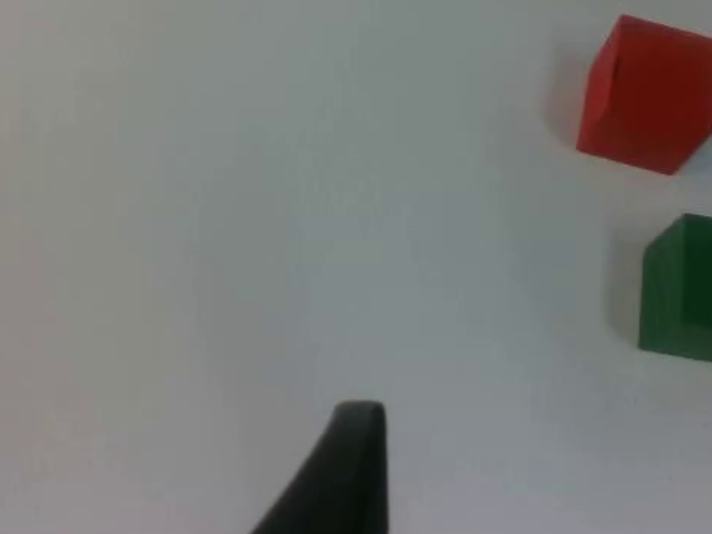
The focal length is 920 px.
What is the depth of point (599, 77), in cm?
43.3
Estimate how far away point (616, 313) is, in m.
0.42
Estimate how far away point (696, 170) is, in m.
0.45
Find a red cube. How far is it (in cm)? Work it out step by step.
Pixel: (653, 79)
Edges: (635, 166), (670, 28)
Size in the image = √((670 - 635)² + (166 - 28)²) = 142 px
Real size ≈ 6.6 cm
Depth = focal length · real size / size in the image = 920 · 6.6 / 142 = 42.8 cm
